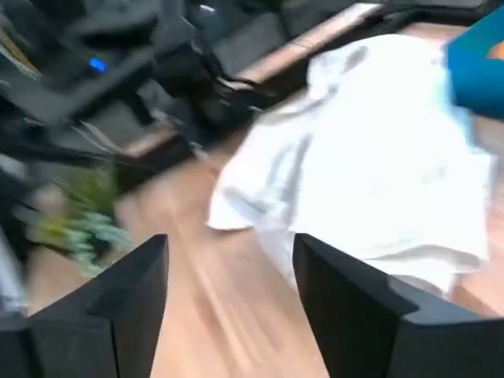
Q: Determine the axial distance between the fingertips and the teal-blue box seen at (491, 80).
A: Around 24.2 cm to go.
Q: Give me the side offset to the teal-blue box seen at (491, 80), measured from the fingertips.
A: Looks like 26.4 cm to the right.
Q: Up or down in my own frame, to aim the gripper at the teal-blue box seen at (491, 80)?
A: It's up in the gripper's frame.
